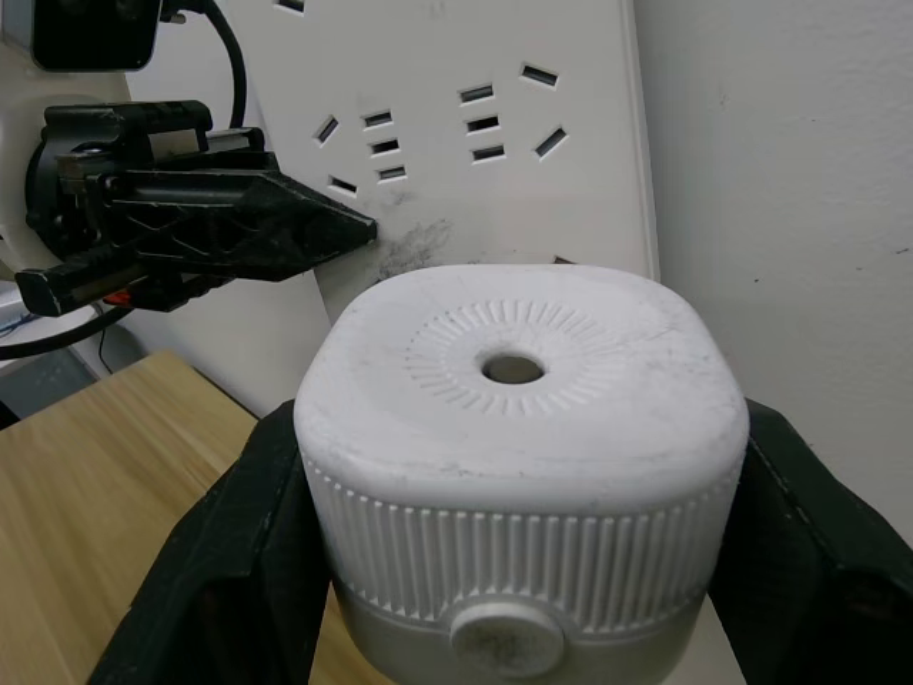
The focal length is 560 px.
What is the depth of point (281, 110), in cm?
13.9
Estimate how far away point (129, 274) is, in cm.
15.5
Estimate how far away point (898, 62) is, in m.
0.10
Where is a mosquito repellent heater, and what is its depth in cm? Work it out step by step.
Location: (521, 457)
Edges: (307, 474), (739, 474)
Apparent span = 739 - 307 = 432 px
Real span ~ 5.0 cm
Depth = focal length * real span / apparent span = 560 * 5.0 / 432 = 6.5 cm
